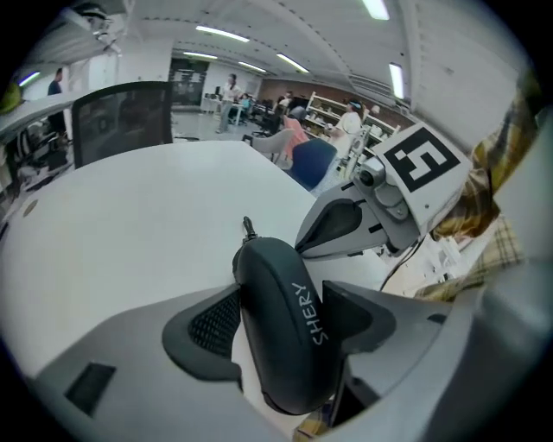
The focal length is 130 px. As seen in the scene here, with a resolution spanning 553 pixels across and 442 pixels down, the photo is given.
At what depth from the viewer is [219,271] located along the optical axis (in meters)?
0.135

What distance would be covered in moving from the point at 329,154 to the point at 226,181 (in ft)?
3.258

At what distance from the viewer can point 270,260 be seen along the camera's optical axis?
11.1 cm

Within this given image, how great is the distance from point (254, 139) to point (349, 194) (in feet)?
3.942

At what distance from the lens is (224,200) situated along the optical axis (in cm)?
21.4

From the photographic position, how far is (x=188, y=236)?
0.486ft

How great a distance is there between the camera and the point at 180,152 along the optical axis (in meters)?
0.278

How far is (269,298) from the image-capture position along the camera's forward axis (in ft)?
0.320

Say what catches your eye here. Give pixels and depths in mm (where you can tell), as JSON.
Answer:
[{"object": "case", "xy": [285, 320], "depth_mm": 86}, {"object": "black office chair", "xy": [121, 122]}]

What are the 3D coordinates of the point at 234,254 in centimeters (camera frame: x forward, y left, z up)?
(15.6, 5.5, -4.3)

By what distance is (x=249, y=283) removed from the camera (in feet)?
0.354

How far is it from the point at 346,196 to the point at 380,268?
0.209 metres

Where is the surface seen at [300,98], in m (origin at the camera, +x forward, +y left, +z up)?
(3.665, -0.761, 4.336)

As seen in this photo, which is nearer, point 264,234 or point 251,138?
point 264,234

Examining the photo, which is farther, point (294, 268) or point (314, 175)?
point (314, 175)

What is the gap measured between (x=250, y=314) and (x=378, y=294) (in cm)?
10.3

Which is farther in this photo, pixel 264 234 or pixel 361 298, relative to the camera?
pixel 264 234

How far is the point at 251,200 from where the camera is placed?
23.7 cm
